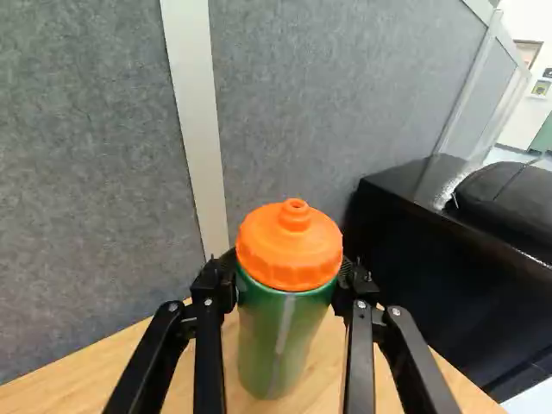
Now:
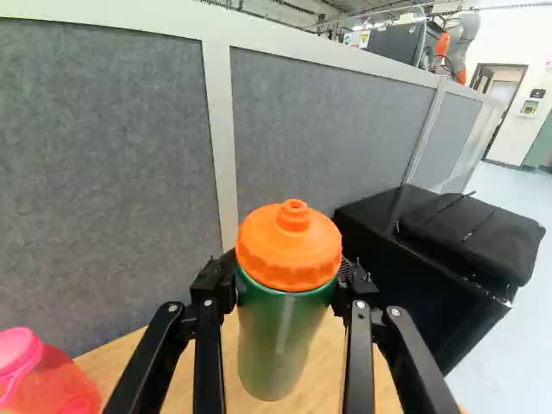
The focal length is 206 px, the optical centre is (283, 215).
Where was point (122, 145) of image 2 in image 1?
out of view
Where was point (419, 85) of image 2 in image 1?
[473, 13]
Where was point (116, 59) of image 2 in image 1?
out of view
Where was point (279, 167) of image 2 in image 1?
[290, 96]
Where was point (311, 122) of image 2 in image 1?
[343, 22]
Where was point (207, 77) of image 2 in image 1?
out of view
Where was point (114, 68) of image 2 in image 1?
out of view
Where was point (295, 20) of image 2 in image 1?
out of view
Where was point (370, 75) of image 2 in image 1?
out of view
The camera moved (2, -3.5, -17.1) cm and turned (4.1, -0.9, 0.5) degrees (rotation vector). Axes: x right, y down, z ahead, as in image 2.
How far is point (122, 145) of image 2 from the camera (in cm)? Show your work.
Same point in image 1: out of view, so can't triangulate
Depth by eye ≈ 28.0 cm
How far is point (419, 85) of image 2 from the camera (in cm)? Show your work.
Same point in image 1: (473, 13)
Lens distortion: too large to triangulate
Depth by eye ≈ 66.8 cm
